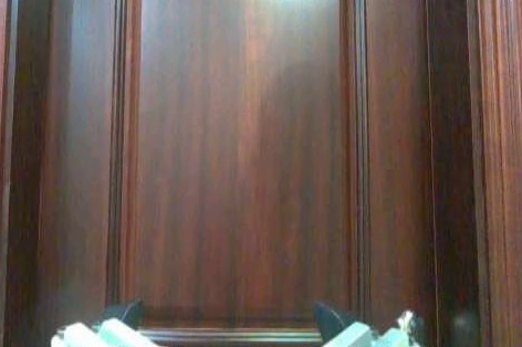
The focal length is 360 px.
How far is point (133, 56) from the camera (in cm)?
62.7
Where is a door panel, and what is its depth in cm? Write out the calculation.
Pixel: (238, 143)
Endpoints: (131, 122), (346, 122)
Span in the image = 346 − 131 = 215 px
True span ≈ 37.0 cm
Depth = focal length × true span / span in the image = 360 × 37.0 / 215 = 62.0 cm
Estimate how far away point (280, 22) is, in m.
0.636
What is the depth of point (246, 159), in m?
0.614
